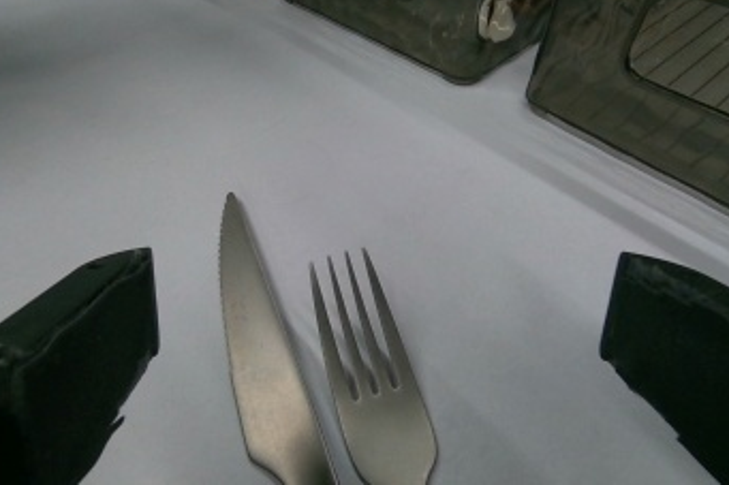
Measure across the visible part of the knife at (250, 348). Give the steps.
True span ≈ 1.8 cm
Edge pixels: (229, 356), (286, 337)
Apparent span = √((286 − 229)² + (356 − 337)²) = 60 px
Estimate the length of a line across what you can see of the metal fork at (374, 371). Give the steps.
True span ≈ 2.2 cm
Edge pixels: (333, 385), (406, 361)
Apparent span = √((406 − 333)² + (385 − 361)²) = 77 px
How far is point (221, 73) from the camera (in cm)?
24.3
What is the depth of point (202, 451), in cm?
12.4
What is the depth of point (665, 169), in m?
0.168
